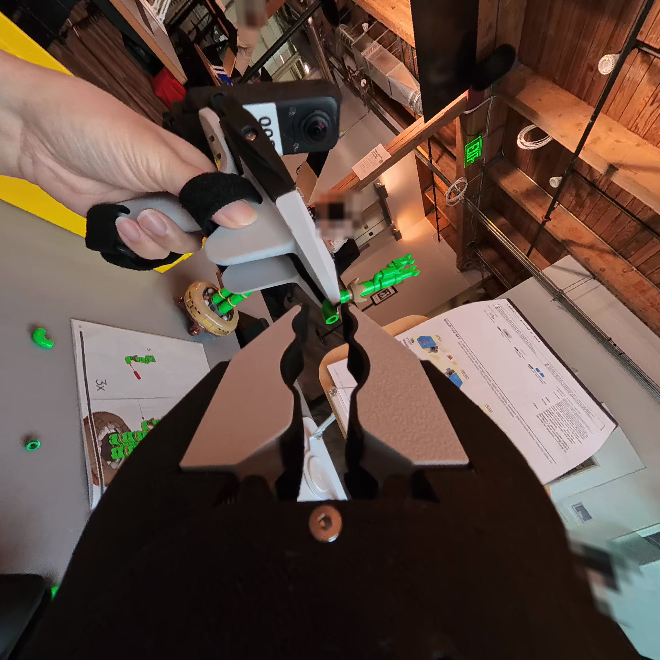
further back: the surface at [126, 200] or the surface at [480, 492] - The surface at [126, 200].
the surface at [242, 145] ↔ the surface at [126, 200] distance - 8.2 centimeters.
the surface at [598, 203] vs the surface at [450, 14] nearer camera - The surface at [450, 14].
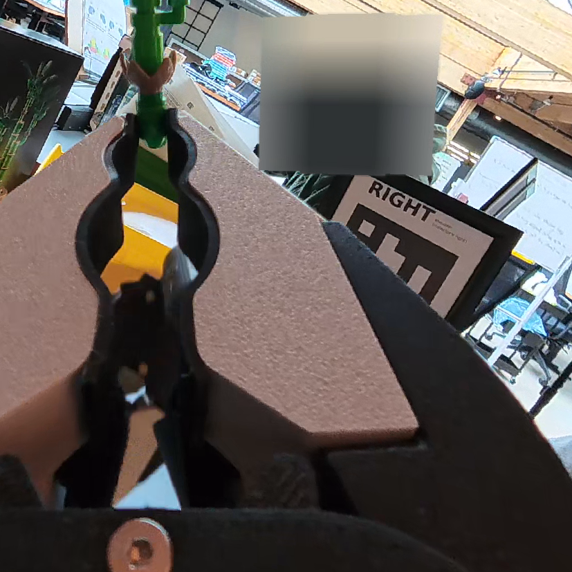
further back: the surface at [58, 66] or the surface at [10, 268] - The surface at [58, 66].
the surface at [424, 263] ↔ the surface at [10, 268] distance - 81.2 centimeters.
the surface at [513, 387] vs the surface at [310, 337] nearer camera - The surface at [310, 337].
